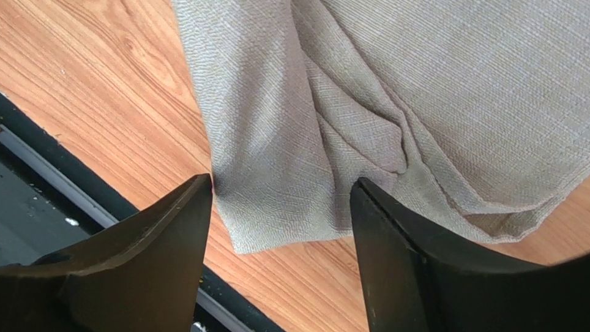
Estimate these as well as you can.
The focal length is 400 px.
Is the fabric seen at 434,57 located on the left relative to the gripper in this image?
No.
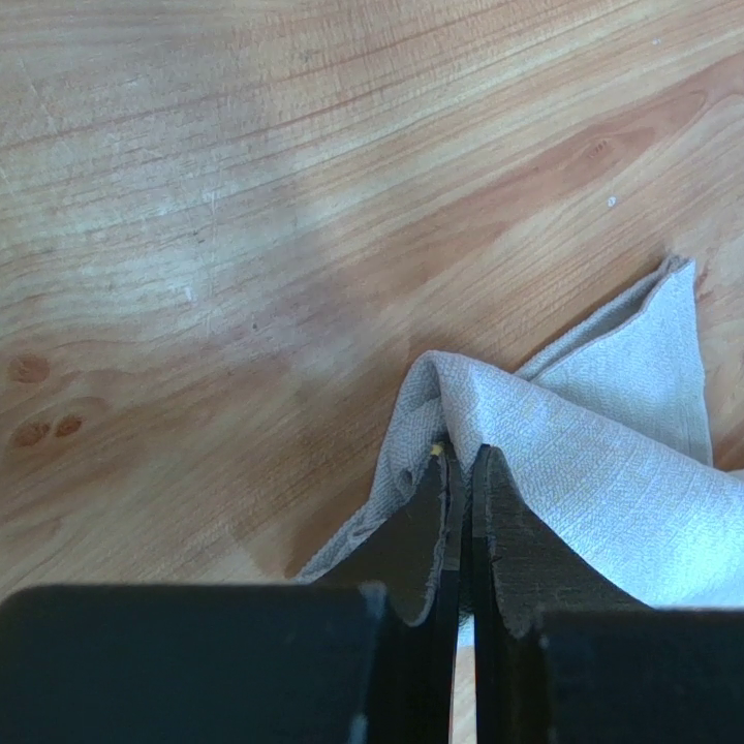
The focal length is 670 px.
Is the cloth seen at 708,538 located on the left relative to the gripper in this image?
No.
